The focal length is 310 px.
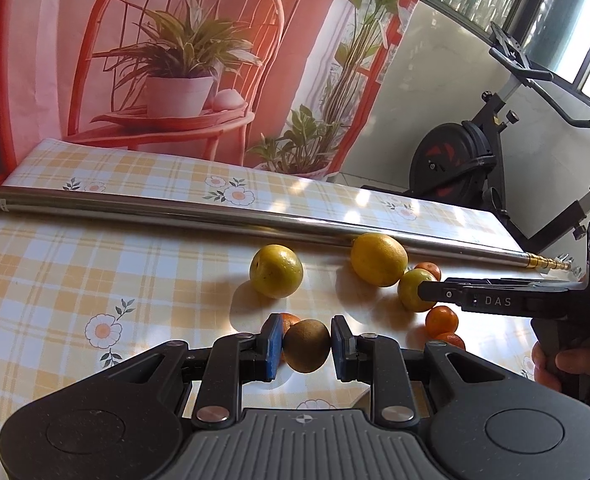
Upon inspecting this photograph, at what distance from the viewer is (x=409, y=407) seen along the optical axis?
0.060 metres

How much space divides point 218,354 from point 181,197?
11.64 inches

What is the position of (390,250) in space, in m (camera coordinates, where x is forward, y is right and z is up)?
(0.309, 0.097, -0.010)

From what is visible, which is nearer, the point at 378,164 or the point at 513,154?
the point at 513,154

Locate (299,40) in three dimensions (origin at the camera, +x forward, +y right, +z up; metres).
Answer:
(0.611, 0.007, 0.454)

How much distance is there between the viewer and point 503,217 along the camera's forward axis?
2.669 ft

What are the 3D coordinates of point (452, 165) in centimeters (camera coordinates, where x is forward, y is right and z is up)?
(121.4, 67.8, 32.8)

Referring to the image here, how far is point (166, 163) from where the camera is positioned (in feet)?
1.294

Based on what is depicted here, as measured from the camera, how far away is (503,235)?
575 mm

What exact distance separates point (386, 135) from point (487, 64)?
2.329 ft

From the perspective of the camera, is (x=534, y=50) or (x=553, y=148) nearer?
(x=553, y=148)

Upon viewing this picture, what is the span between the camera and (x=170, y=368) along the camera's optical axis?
78 mm

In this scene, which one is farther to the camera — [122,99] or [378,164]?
[378,164]

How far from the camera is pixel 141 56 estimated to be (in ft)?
1.347

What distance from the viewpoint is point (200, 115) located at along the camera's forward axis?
57.9cm

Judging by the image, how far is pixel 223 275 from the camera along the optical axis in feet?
0.937

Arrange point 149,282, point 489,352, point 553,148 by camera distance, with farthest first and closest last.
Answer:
point 553,148 → point 489,352 → point 149,282

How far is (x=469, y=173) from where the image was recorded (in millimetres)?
1122

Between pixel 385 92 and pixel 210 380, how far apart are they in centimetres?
149.8

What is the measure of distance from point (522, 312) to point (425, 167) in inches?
52.92

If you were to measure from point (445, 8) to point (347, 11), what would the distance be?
0.942 metres

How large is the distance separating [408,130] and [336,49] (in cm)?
89.0

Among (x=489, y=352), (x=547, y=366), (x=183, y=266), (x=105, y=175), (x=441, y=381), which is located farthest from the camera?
(x=105, y=175)
